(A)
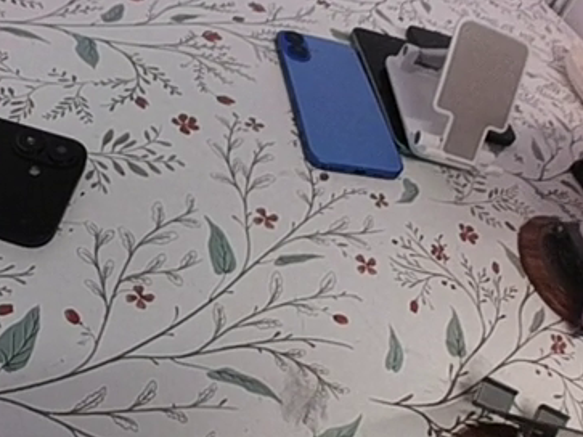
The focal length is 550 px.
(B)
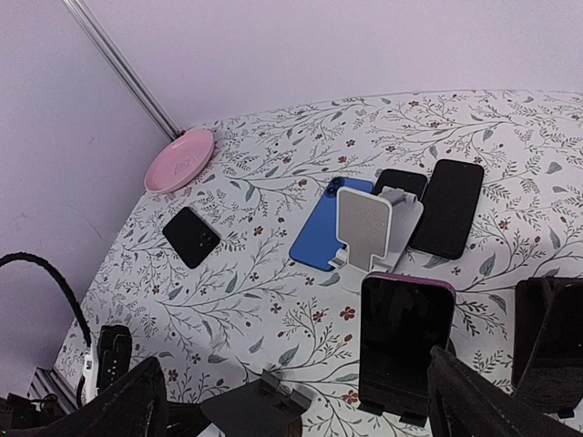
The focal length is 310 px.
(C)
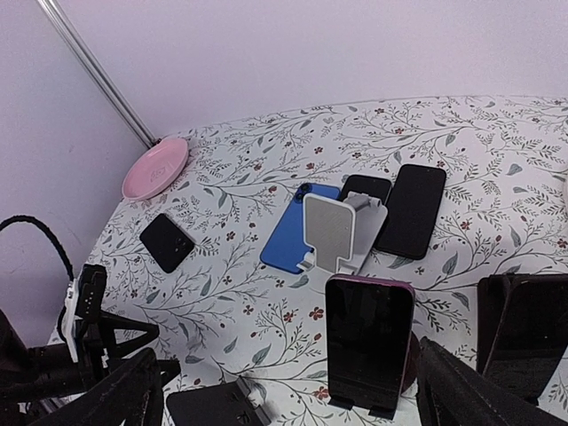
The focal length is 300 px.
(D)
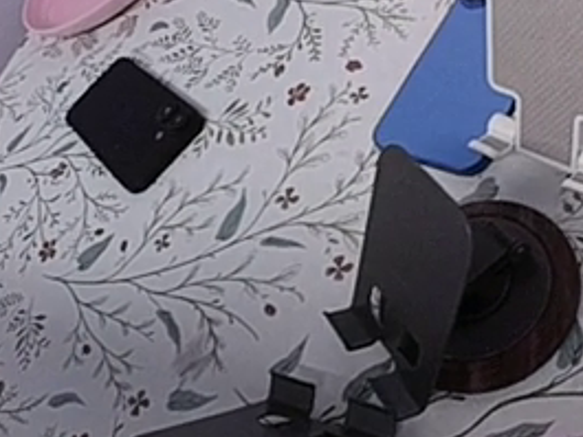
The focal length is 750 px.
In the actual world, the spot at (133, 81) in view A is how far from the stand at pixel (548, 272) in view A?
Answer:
roughly 30.5 centimetres
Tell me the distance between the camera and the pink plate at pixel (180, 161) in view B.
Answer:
The camera is 70.9 centimetres from the pink plate at pixel (180, 161) in view B.
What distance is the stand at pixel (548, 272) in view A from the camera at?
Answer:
35.1 centimetres from the camera.
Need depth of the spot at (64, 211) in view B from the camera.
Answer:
About 58.5 centimetres.
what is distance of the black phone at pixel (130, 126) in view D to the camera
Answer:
It's about 52.5 centimetres away.
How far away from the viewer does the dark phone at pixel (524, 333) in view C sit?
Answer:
Looks like 16.8 centimetres.
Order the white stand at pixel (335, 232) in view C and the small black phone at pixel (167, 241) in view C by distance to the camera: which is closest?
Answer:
The white stand is in front.
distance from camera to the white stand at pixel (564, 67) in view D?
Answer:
Close to 29.2 centimetres.
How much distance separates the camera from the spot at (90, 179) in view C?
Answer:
67.8 centimetres, roughly.
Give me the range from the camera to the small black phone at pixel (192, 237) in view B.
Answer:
51.7 centimetres or so.
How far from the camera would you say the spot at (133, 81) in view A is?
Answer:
33.3 centimetres or so.
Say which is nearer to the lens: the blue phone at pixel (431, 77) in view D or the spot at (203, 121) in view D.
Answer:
Looks like the blue phone at pixel (431, 77) in view D.
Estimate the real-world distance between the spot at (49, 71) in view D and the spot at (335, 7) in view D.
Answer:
About 30.0 centimetres, straight-line.
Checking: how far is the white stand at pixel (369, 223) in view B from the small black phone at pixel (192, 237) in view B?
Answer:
They're about 32.8 centimetres apart.
